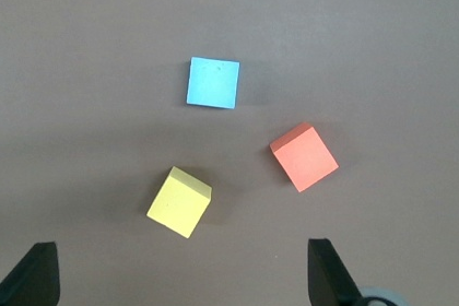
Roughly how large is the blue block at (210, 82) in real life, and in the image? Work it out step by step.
Actual size ≈ 5.9 cm
Edges: (189, 80), (236, 85)
Size in pixels = √((236 − 189)² + (85 − 80)²) = 47 px
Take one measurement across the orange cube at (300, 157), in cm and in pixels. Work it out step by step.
Actual size ≈ 5.9 cm
Edges: (284, 168), (323, 143)
Size in pixels = √((323 − 284)² + (168 − 143)²) = 46 px
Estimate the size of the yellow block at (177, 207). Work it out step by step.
Actual size ≈ 7.0 cm
Edges: (167, 226), (194, 178)
Size in pixels = √((194 − 167)² + (226 − 178)²) = 55 px
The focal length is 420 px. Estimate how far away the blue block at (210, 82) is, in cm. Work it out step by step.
Depth = focal length × actual size / size in pixels = 420 × 5.9 / 47 = 52.7 cm
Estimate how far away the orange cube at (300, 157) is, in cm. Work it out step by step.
Depth = focal length × actual size / size in pixels = 420 × 5.9 / 46 = 53.9 cm
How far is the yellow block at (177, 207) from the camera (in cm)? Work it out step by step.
Depth = focal length × actual size / size in pixels = 420 × 7.0 / 55 = 53.5 cm
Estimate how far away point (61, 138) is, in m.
0.598
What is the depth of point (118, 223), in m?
0.603
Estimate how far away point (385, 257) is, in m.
0.601
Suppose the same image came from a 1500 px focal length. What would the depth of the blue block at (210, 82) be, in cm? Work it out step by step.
Depth = focal length × actual size / size in pixels = 1500 × 5.9 / 47 = 188.3 cm
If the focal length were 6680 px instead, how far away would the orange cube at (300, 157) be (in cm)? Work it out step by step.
Depth = focal length × actual size / size in pixels = 6680 × 5.9 / 46 = 856.8 cm
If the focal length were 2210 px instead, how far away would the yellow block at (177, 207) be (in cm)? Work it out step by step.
Depth = focal length × actual size / size in pixels = 2210 × 7.0 / 55 = 281.3 cm
